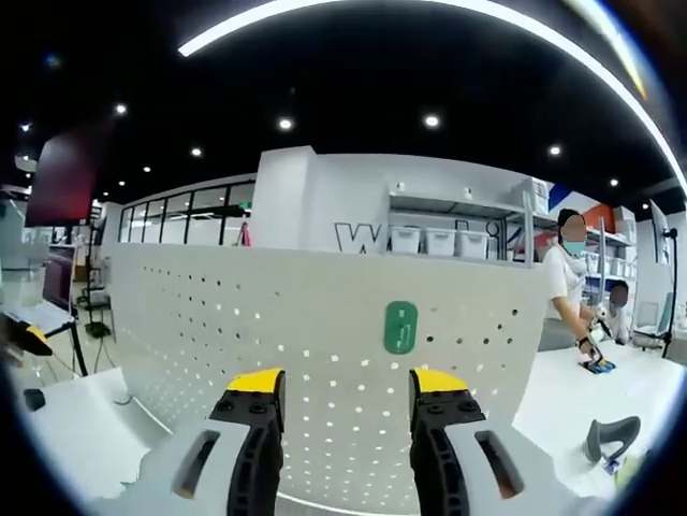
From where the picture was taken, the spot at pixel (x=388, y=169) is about 2.598 m away.
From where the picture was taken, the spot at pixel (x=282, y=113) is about 2.355 m away.
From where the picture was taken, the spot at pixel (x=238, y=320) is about 0.204 m away.
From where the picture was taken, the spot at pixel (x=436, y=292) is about 0.169 m away.
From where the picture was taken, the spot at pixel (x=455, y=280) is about 0.166 m away.
